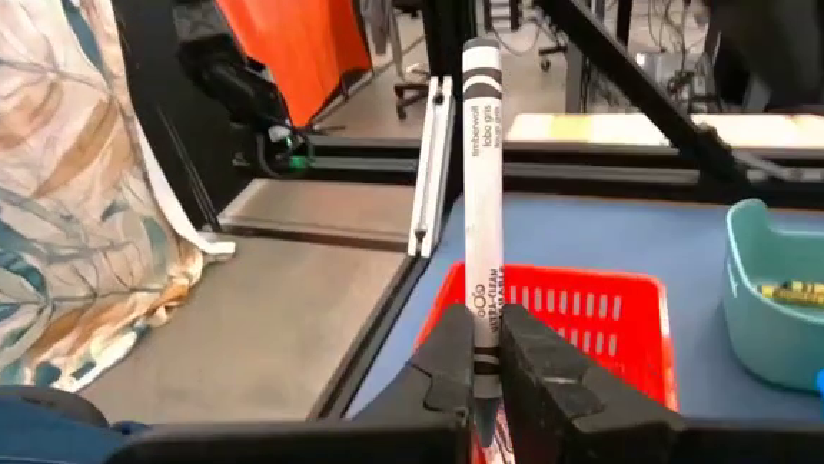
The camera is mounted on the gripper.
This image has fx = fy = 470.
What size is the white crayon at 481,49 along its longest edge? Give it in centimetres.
8.1 centimeters

